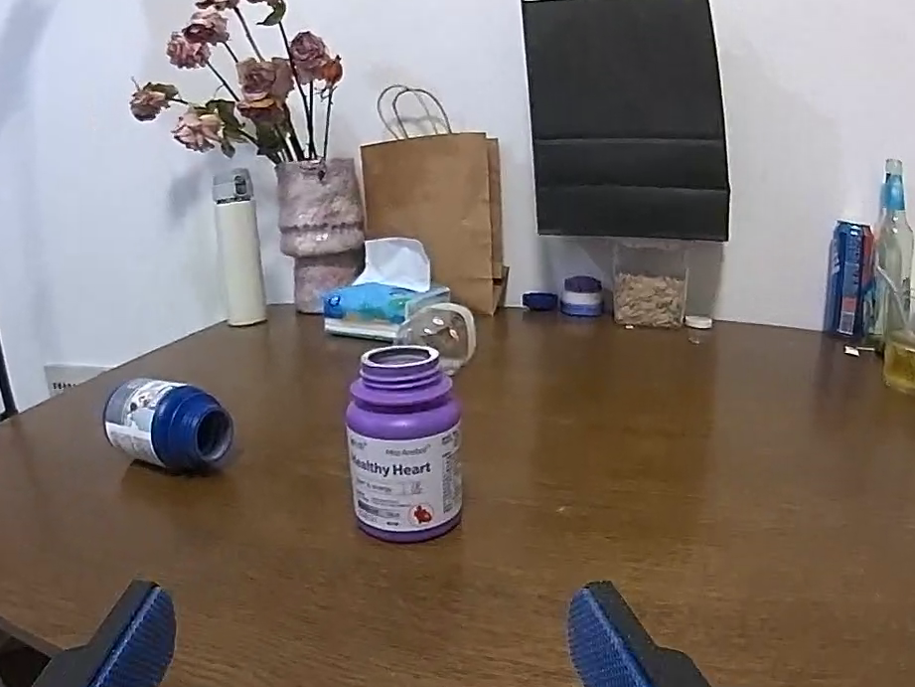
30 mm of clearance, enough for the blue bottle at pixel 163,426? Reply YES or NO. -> NO
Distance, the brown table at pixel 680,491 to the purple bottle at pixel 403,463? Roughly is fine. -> 184 mm
